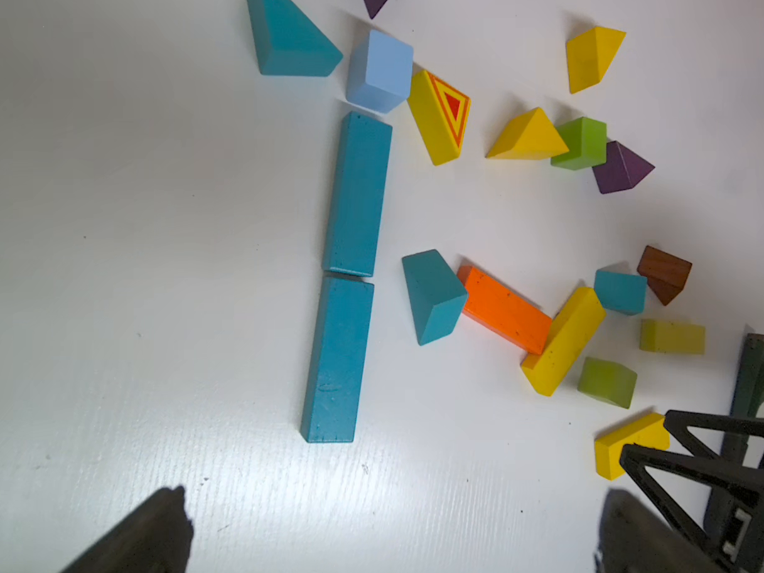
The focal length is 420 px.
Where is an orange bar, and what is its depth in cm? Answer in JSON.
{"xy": [497, 307], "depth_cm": 30.3}
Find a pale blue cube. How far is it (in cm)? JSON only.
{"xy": [380, 66], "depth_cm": 24.1}
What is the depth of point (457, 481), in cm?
30.3
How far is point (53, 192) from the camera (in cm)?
19.4
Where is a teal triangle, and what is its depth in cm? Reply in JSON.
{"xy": [296, 50], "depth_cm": 21.9}
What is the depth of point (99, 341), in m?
0.20
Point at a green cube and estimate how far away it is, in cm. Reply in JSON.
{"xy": [606, 382], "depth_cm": 34.8}
